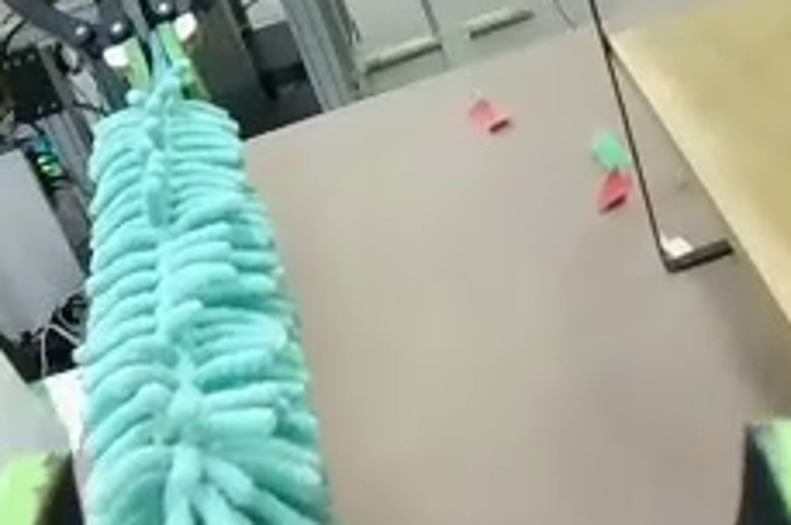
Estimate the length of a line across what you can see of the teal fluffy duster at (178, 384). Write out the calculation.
Actual span ≈ 6.5 cm
Edge pixels: (89, 399), (307, 363)
Span in the image = √((307 - 89)² + (399 - 363)²) = 221 px
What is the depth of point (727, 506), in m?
0.56
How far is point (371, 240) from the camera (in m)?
0.90
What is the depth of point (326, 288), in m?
0.86
